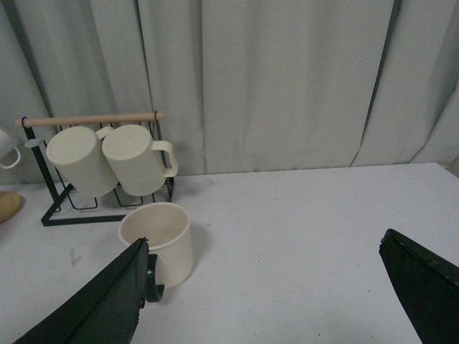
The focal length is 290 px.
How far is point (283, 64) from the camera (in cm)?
50.3
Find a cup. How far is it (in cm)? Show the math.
Position in the image: (161, 222)
Endpoints: (138, 208), (191, 270)
Size in the image = sqrt((191 - 138)^2 + (270 - 208)^2) = 82 px
True size ≈ 11.6 cm
Distance from the camera = focal length * true size / size in the image = 290 * 11.6 / 82 = 41.0 cm
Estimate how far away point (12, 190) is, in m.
0.616
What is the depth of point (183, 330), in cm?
33.7
